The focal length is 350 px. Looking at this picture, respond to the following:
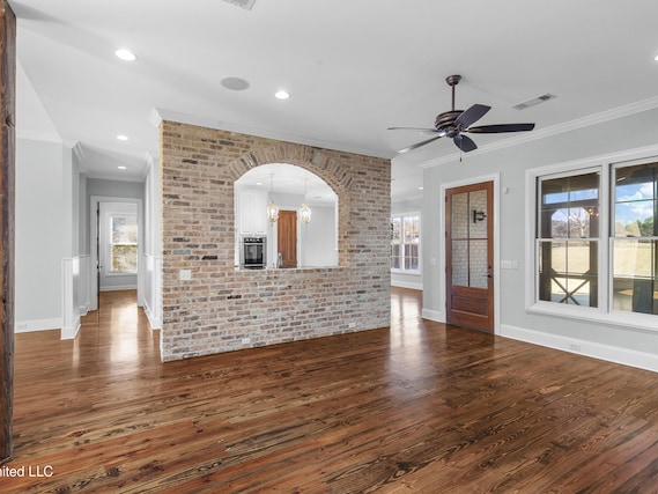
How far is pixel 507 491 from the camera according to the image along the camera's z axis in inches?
74.9

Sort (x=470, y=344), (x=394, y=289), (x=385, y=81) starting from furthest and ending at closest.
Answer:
(x=394, y=289), (x=470, y=344), (x=385, y=81)

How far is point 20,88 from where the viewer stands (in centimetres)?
352

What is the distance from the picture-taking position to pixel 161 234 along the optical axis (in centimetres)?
392

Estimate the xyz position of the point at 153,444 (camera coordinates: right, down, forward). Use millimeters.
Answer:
(-1149, 1291, 2272)

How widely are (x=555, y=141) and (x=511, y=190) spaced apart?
2.56 feet

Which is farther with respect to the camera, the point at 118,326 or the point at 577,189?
the point at 118,326

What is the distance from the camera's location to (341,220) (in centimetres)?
531

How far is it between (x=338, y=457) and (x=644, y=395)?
113 inches

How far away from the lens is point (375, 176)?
5.51 m

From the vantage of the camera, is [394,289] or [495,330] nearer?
[495,330]

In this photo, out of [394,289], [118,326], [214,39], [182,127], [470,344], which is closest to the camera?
[214,39]

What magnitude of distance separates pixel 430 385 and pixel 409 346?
128 cm

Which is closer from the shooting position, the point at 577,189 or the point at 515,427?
the point at 515,427

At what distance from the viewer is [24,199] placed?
16.2ft

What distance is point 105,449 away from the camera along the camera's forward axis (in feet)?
7.24

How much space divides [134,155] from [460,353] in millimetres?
5721

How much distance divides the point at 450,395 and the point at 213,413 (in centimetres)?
199

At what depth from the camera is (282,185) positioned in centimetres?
903

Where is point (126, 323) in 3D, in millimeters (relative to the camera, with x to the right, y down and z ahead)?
(-3377, 1273, 5789)

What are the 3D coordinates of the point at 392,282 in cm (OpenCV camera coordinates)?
(209, 119, 1169)

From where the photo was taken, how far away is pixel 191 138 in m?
4.04

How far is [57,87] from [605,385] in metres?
5.88
